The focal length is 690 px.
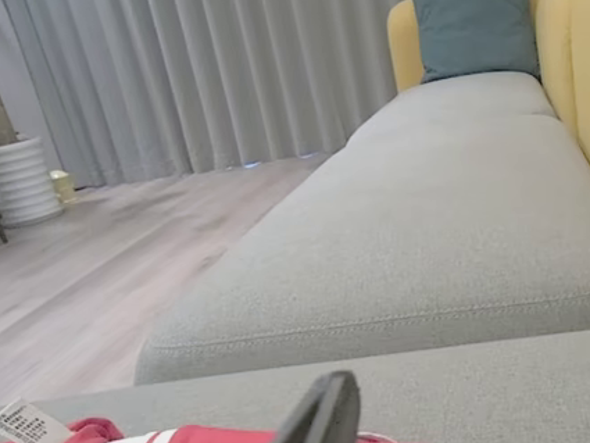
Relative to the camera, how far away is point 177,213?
323.0 cm

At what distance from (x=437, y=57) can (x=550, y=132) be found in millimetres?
1516

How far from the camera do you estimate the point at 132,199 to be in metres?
3.840

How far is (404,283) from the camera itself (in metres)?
0.702

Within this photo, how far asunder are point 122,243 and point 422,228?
7.309ft

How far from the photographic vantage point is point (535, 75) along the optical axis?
267.8cm

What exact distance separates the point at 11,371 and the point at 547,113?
1.450m

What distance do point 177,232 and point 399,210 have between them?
207.5 cm

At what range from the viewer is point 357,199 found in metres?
1.010

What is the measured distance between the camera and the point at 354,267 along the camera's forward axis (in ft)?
2.497

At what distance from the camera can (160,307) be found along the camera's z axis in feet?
6.641

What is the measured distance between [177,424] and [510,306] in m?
0.330

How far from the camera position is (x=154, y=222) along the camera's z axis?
3.147 metres

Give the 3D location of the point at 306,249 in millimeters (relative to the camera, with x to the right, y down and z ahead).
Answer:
(13, 34, 848)

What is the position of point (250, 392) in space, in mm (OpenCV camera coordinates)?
(-32, 120, 495)

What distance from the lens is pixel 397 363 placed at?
0.480 meters

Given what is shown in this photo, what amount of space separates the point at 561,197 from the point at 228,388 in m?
0.551

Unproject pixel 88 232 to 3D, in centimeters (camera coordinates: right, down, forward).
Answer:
(-84.5, 6.7, 325.2)
